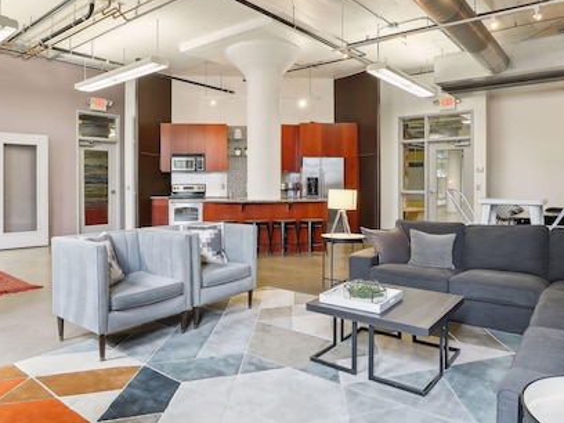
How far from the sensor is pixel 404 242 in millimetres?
4441

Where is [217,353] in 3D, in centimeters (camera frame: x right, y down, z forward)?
(-47, 102, 314)

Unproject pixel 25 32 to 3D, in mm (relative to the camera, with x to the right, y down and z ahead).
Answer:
(-3898, -2720, 6205)

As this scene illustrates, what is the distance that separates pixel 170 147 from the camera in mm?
9100

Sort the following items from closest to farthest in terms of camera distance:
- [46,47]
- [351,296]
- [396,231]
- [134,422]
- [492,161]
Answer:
[134,422] < [351,296] < [396,231] < [46,47] < [492,161]

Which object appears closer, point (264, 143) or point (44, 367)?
point (44, 367)

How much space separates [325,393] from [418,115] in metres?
7.75

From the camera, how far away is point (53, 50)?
7335mm

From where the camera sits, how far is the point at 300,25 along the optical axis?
239 inches

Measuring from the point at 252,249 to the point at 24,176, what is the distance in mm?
5907

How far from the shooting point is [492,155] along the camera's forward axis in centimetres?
855

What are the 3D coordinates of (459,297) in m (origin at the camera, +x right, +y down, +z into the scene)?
(1.24, 0.60, 3.12)

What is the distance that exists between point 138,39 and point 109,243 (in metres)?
4.84

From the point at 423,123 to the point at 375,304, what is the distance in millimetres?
7449

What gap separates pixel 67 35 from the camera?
6278 mm

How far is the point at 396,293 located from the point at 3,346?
115 inches

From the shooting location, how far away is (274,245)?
7.55 metres

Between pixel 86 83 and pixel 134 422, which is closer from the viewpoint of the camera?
pixel 134 422

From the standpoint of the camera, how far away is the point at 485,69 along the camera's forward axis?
6763 millimetres

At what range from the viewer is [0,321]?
376 cm

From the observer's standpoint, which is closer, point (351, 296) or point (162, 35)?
point (351, 296)

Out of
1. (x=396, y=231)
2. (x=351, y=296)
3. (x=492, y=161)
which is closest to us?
(x=351, y=296)

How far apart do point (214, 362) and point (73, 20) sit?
18.0 ft
